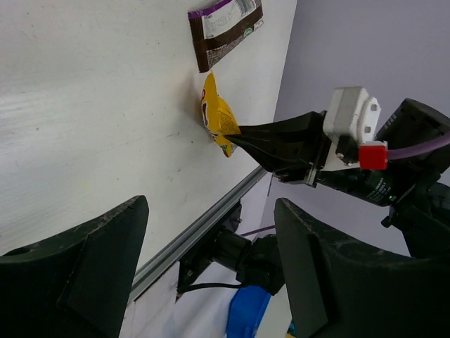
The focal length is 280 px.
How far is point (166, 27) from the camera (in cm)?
24.0
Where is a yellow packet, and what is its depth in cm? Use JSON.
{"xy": [219, 120], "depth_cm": 30.6}
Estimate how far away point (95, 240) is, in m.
0.089
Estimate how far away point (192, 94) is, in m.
0.307
